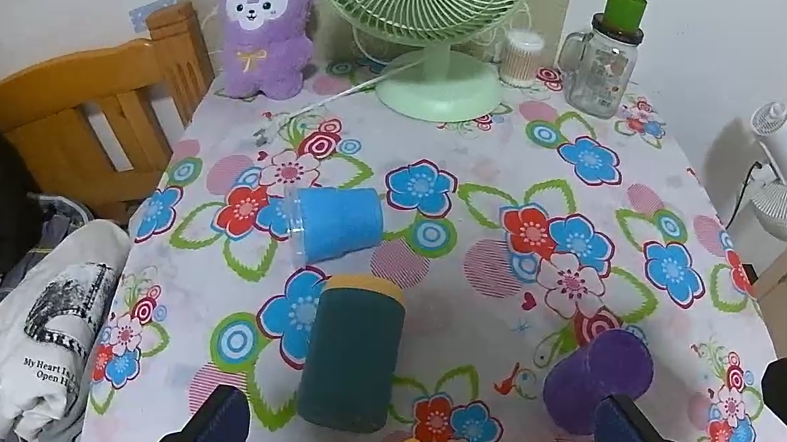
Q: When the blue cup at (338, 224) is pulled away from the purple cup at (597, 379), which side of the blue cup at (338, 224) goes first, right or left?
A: left
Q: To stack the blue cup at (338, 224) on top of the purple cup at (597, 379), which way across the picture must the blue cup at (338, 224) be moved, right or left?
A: right
